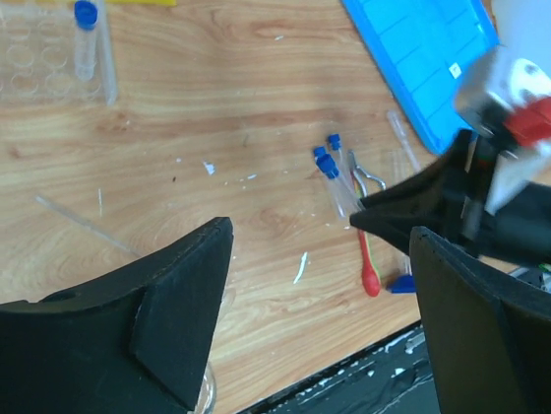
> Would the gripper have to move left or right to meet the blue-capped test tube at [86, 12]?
In this image, the blue-capped test tube at [86, 12] sits on the gripper's left.
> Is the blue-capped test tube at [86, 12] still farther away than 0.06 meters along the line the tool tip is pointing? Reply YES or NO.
YES
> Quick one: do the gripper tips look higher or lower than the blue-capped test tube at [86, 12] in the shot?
The gripper tips are lower in the shot.
